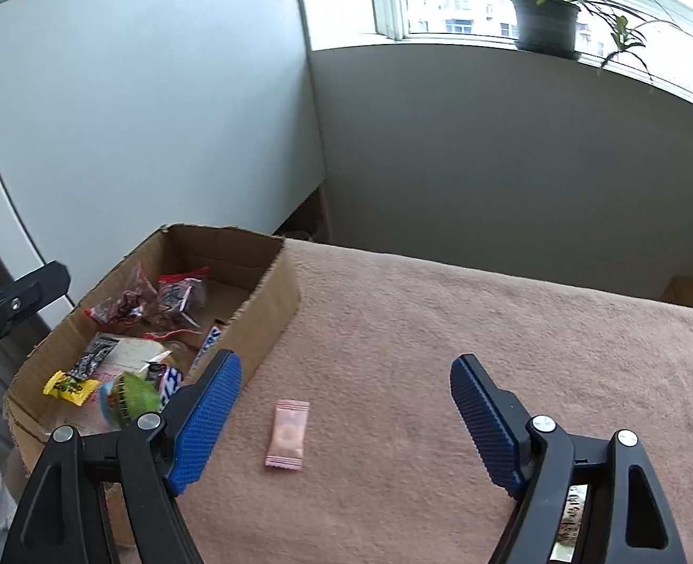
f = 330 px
Let me know the depth of point [460, 80]. Report lengths in millimeters. 504 mm.
From this vantage point, how far off is point [168, 373]? Report lengths in millimeters. 185 mm.
Distance of point [588, 293] from the lens? Report lengths in millimeters. 239 mm.
Estimate the camera's range to point [366, 514]. Report lengths in millimeters. 149 mm.
